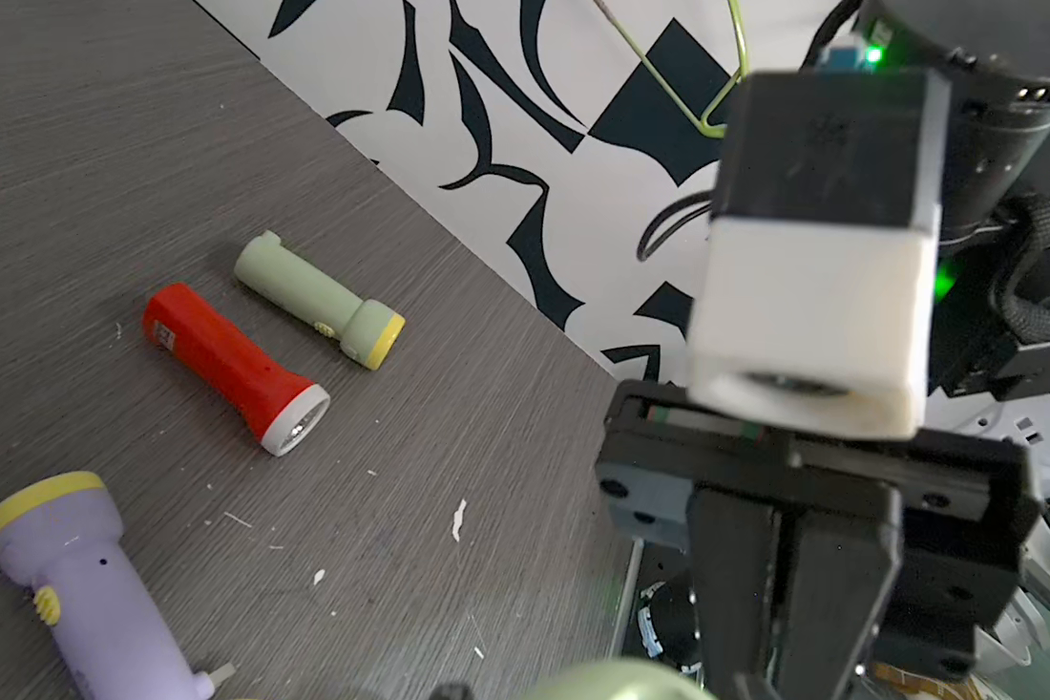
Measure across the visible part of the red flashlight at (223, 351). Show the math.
Physical size ~ 12.2 cm
Edges: (160, 291), (307, 431)
Size in the image = sqrt((307 - 160)**2 + (431 - 291)**2) = 203 px
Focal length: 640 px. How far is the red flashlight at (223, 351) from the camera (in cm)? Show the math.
Distance = focal length * physical size / size in the image = 640 * 12.2 / 203 = 38.5 cm
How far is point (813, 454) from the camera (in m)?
0.152
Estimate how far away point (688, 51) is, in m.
0.626
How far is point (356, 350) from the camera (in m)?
0.492
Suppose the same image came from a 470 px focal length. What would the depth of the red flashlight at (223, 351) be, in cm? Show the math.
Distance = focal length * physical size / size in the image = 470 * 12.2 / 203 = 28.2 cm
